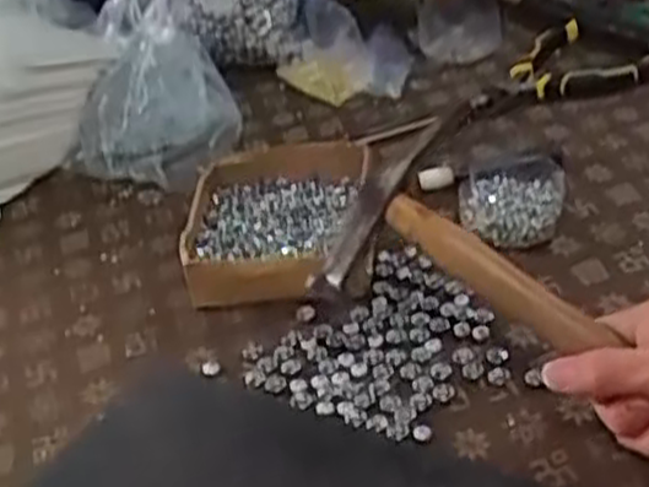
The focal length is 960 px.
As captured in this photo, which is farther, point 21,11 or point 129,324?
point 21,11

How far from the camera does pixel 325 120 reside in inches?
32.52

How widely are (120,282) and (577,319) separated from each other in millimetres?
321

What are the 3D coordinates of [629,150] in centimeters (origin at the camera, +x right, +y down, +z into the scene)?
(23.6, -7.2, 73.7)

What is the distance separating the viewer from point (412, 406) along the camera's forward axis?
553mm

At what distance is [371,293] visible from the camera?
2.077ft

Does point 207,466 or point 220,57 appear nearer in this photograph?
point 207,466

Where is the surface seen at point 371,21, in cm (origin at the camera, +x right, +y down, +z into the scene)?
(4.5, -21.5, 93.3)

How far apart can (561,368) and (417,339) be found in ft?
0.409

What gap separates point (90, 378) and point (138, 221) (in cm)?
16.2

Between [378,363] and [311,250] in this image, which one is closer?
[378,363]

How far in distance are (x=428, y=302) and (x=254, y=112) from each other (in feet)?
1.061

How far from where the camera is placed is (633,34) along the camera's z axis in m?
0.866

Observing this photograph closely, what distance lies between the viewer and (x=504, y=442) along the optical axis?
1.732 feet

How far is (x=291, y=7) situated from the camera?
930 mm

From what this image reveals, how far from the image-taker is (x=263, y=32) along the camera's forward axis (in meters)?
0.903

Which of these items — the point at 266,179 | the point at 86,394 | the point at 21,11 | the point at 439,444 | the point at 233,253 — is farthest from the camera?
the point at 21,11

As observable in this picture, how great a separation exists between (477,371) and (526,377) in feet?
0.096

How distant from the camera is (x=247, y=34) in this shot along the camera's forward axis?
0.909 m

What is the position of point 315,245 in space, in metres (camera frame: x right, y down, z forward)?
(-0.006, 0.002, 0.668)

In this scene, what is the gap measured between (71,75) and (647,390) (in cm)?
52.7

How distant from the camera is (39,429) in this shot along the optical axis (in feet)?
1.900

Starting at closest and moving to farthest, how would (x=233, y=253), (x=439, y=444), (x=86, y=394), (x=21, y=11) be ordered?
1. (x=439, y=444)
2. (x=86, y=394)
3. (x=233, y=253)
4. (x=21, y=11)
